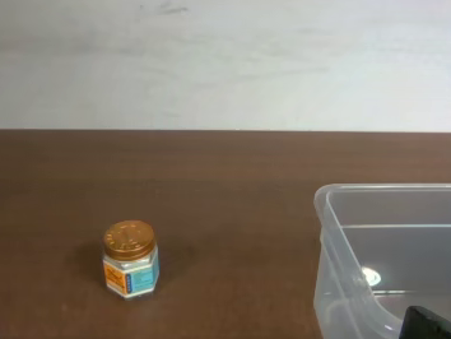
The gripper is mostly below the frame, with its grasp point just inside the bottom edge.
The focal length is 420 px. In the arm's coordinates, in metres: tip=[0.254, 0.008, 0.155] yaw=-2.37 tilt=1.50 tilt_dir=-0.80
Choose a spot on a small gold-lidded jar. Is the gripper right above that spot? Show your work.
Small gold-lidded jar: at (131, 249)
Spot straight below the gripper: below the picture
Gap right in the picture ≈ -0.052 m
Gap up in the picture ≈ 0.186 m
Picture right, in the arm's axes = (cos(yaw), sin(yaw)) = (cos(-2.37), sin(-2.37)) = (-0.717, -0.697)
Picture up, in the arm's axes = (-sin(yaw), cos(yaw)) = (0.697, -0.717)
Move = gap right × picture right + gap up × picture up = -0.052 × (-0.717, -0.697) + 0.186 × (0.697, -0.717) = (0.167, -0.097) m
Goal = tip + move = (0.254, 0.008) + (0.167, -0.097) = (0.421, -0.089) m
Distance to move = √(0.167² + (-0.097)²) = 0.193 m
Lined up (within 0.02 m)? 0.193 ≥ 0.02, so no
